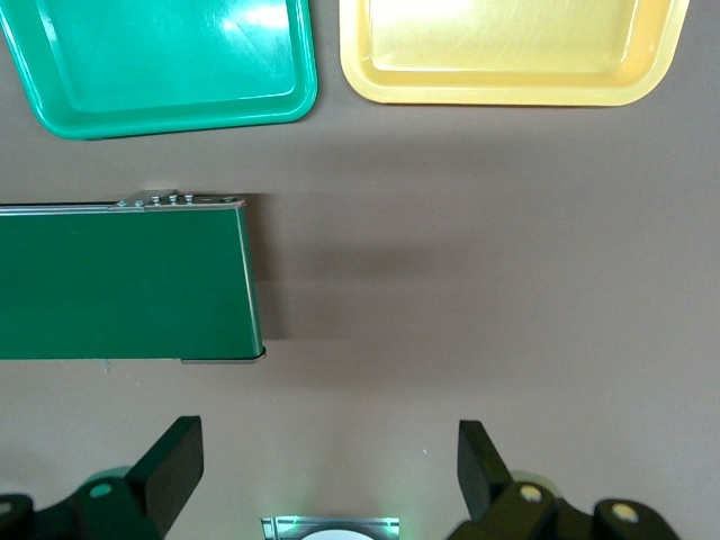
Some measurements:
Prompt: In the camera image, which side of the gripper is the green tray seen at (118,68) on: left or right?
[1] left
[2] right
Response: [1]

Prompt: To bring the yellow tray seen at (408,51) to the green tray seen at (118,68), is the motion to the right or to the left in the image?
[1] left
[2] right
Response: [1]

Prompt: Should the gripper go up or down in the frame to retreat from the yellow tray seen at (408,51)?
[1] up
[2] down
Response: [2]

